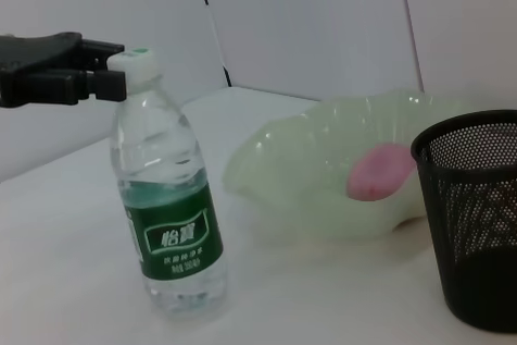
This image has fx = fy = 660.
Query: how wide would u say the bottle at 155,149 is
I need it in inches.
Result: 2.2 inches.
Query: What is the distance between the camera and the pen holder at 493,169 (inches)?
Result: 13.2 inches.
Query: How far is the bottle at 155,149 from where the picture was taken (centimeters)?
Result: 41.0 centimeters.
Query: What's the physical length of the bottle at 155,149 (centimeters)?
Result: 17.6 centimeters.
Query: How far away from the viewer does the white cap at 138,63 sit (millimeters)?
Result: 409 millimeters.
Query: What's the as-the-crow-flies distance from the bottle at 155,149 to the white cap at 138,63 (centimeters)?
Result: 5.5 centimeters.
